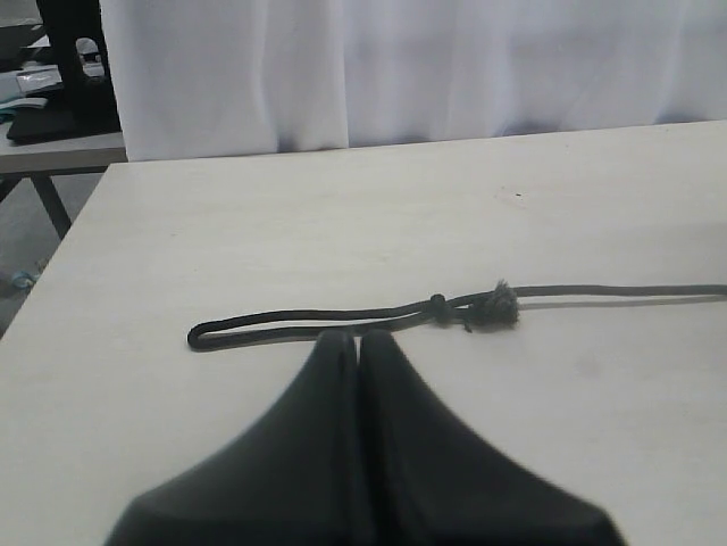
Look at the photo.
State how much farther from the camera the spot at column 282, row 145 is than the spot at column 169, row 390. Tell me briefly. About 31.8 centimetres.
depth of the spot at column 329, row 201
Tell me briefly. 58.4 centimetres or so.
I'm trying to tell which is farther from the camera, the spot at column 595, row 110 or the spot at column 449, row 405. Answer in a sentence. The spot at column 595, row 110 is farther.
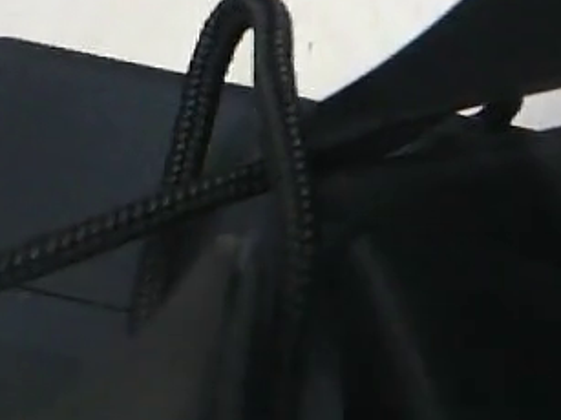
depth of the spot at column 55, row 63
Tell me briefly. 22.2 centimetres or so.
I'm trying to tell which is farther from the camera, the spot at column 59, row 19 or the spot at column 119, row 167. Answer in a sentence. The spot at column 59, row 19 is farther.
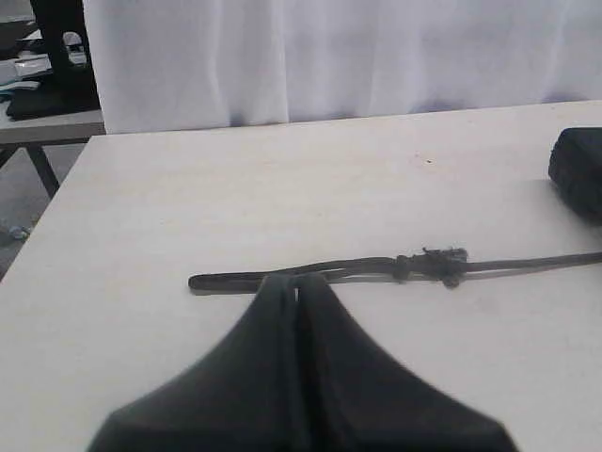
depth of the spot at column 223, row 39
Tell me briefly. 61.9 centimetres or so.
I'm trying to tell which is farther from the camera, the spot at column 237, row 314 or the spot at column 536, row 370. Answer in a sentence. The spot at column 237, row 314 is farther.
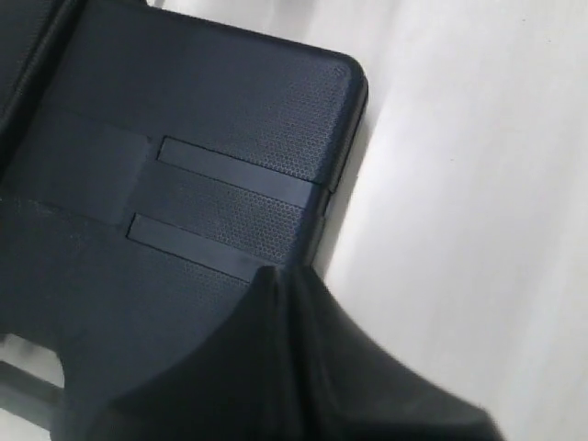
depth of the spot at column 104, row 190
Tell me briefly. 20.2 centimetres or so.
